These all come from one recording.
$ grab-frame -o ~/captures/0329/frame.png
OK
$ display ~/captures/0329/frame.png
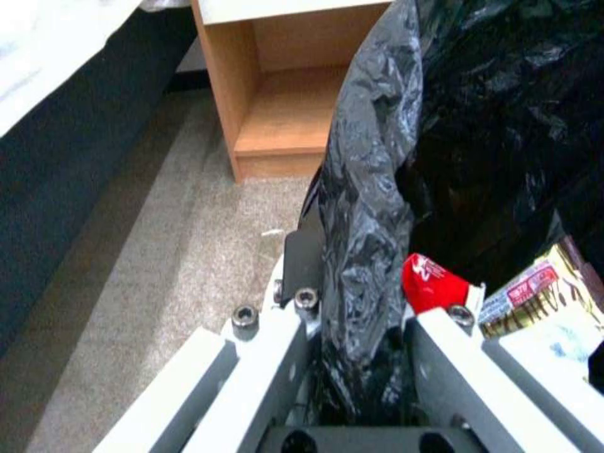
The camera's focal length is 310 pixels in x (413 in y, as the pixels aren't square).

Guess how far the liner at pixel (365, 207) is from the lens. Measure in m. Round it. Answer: 0.09 m
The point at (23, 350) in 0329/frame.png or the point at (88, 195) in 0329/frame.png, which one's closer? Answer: the point at (88, 195) in 0329/frame.png
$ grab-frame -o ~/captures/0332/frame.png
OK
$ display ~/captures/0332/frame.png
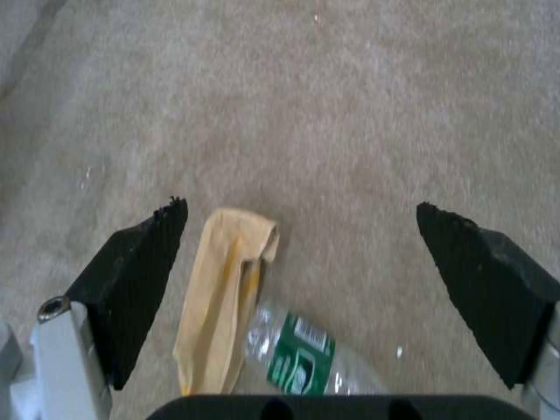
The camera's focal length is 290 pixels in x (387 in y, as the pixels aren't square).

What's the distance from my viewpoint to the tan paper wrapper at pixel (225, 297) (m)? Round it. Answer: 0.32 m
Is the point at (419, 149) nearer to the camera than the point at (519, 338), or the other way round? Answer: the point at (519, 338)
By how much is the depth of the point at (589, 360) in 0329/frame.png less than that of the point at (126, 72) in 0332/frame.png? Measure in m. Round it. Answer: 0.31 m
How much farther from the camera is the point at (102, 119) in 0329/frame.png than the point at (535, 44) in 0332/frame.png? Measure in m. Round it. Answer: 0.07 m
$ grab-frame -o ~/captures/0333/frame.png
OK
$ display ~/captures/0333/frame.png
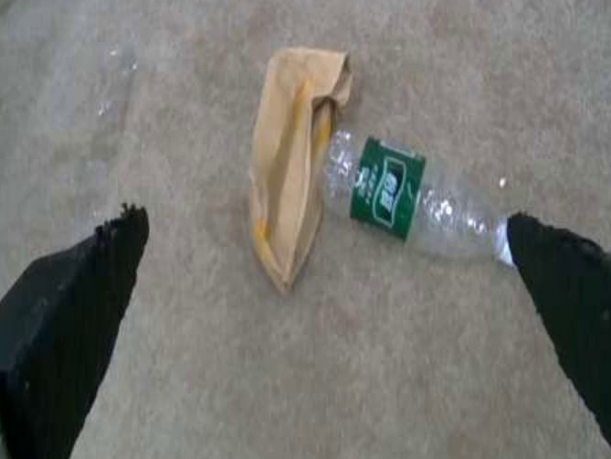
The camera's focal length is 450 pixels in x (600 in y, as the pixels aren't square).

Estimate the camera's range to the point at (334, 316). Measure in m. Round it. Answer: 0.42 m
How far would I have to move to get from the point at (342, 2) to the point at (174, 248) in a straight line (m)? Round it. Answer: 0.30 m
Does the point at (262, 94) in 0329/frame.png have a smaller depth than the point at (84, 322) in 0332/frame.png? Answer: nope
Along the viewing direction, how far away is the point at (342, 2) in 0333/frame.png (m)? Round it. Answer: 0.55 m
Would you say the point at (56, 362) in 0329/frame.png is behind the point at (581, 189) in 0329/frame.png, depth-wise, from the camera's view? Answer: yep
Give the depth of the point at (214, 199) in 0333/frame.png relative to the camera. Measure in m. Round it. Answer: 0.49 m
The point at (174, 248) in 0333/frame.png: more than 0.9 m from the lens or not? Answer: nope
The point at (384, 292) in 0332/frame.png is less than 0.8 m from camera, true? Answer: yep
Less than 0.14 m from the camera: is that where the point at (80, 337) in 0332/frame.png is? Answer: yep
